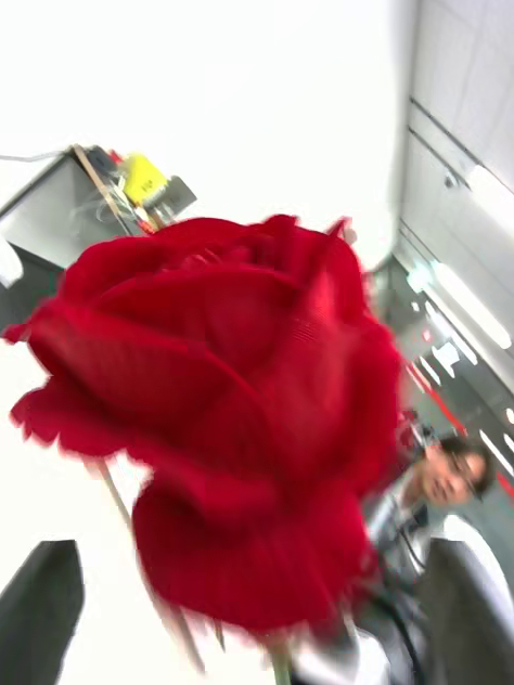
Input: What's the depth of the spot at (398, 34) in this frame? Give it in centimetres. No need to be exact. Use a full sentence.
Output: In camera coordinates, the spot at (398, 34) has a depth of 261 centimetres.
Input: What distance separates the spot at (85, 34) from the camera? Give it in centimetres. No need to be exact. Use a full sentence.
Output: From the lens, the spot at (85, 34) is about 171 centimetres away.
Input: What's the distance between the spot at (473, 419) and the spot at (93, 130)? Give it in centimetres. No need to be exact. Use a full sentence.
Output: The distance of the spot at (473, 419) from the spot at (93, 130) is about 393 centimetres.
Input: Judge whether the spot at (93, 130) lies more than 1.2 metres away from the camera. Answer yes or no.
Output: Yes.
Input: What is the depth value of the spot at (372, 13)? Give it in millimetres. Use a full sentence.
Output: The camera is separated from the spot at (372, 13) by 2406 millimetres.
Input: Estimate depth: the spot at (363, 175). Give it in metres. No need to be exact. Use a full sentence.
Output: The camera is separated from the spot at (363, 175) by 3.50 metres.
